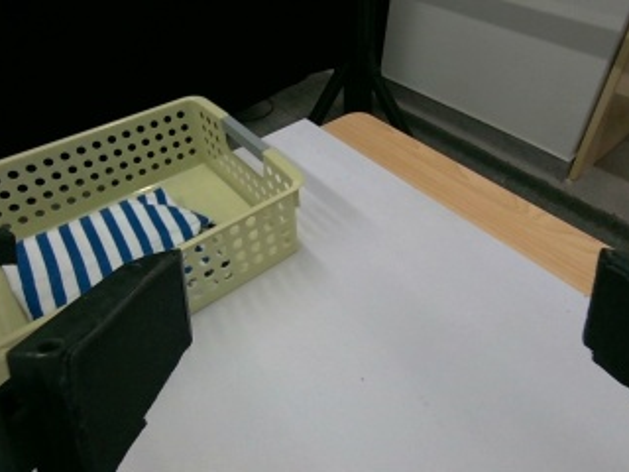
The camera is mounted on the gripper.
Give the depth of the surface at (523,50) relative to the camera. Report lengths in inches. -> 49.9 in
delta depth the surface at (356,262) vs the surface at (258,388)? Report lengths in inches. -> 3.1 in
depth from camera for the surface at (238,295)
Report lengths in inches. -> 15.0 in
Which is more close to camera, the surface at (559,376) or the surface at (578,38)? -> The surface at (559,376)
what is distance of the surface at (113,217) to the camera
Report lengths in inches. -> 16.7 in
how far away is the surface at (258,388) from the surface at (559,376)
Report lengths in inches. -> 8.8 in
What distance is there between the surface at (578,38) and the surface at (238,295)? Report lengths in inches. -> 49.7 in
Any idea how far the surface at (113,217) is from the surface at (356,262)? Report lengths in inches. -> 9.3 in
